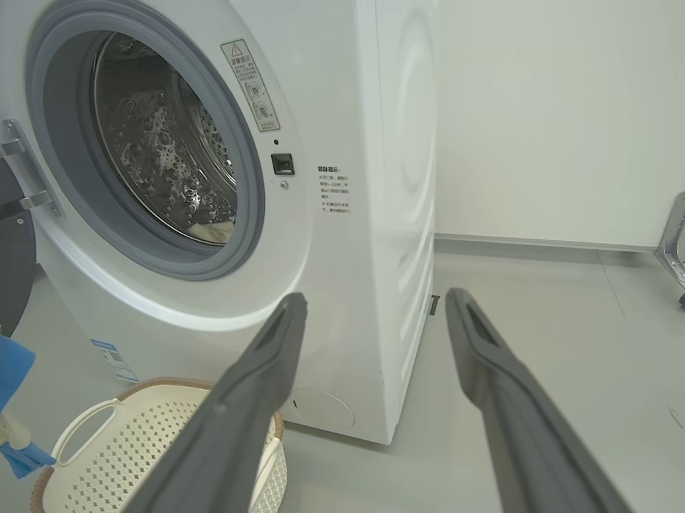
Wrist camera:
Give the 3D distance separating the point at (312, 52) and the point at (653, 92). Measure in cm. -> About 83.6 cm apart.
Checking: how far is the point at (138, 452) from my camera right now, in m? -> I'd say 0.575 m.
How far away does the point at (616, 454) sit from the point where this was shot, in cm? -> 49.7 cm, roughly.
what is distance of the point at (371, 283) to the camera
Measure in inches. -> Roughly 14.9 in.
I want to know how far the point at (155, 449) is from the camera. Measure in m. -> That's 0.597 m.
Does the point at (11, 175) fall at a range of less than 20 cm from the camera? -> no
